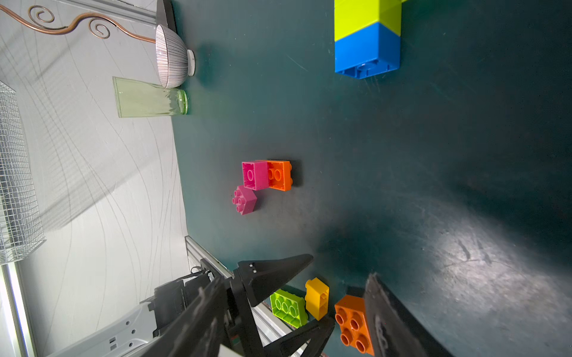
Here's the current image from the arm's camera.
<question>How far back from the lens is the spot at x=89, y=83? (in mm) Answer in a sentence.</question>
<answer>In this image, the depth of the spot at x=89, y=83 is roughly 588 mm.</answer>
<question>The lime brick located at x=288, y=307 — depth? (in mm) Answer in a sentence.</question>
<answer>Seen from the camera, the lime brick located at x=288, y=307 lies at a depth of 256 mm.</answer>
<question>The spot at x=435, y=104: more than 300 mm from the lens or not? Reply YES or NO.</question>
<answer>NO</answer>
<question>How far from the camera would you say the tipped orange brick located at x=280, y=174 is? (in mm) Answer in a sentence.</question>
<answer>The depth of the tipped orange brick located at x=280, y=174 is 232 mm.</answer>
